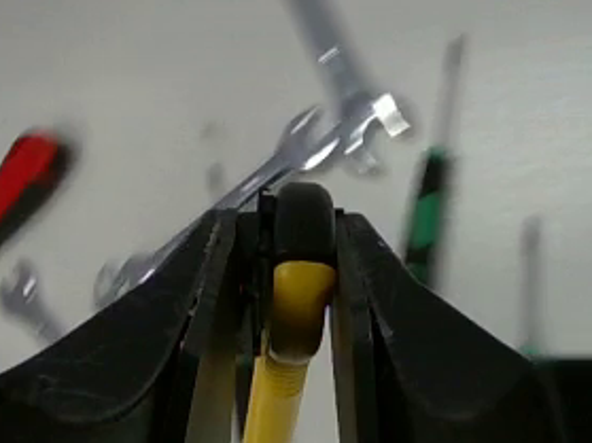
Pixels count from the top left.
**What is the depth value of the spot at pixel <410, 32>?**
35.9 cm

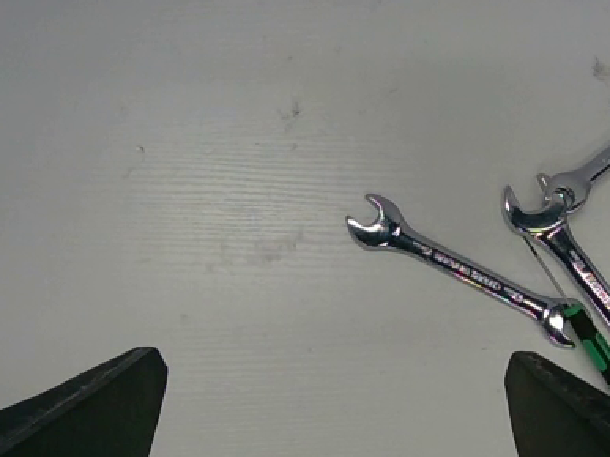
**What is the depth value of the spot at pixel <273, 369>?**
35.4 cm

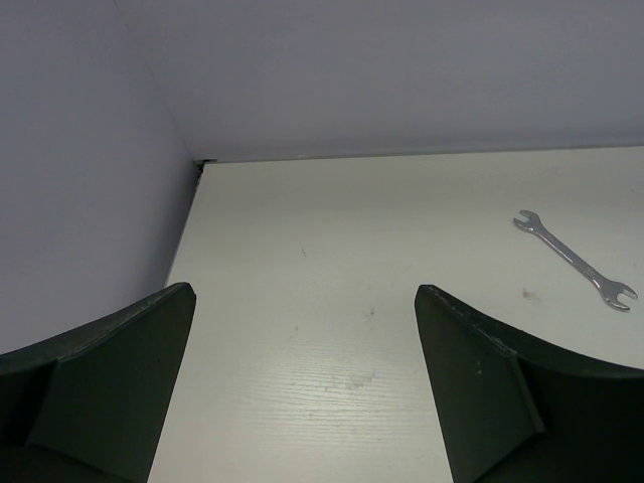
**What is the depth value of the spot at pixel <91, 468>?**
8.4 cm

